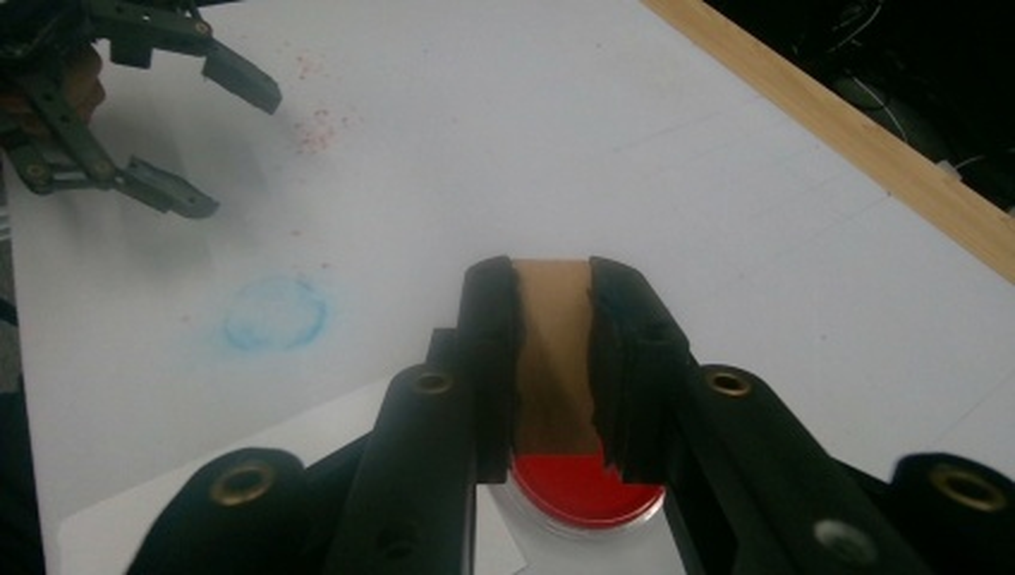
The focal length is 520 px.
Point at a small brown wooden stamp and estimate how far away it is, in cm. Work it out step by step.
Location: (551, 353)
Edge pixels: (556, 259), (559, 451)
Size in pixels = √((559 - 556)² + (451 - 259)²) = 192 px
Actual size ≈ 3.6 cm
Distance = focal length × actual size / size in pixels = 520 × 3.6 / 192 = 9.8 cm
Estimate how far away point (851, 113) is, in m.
0.442
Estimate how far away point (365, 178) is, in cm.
31.9
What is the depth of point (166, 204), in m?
0.247
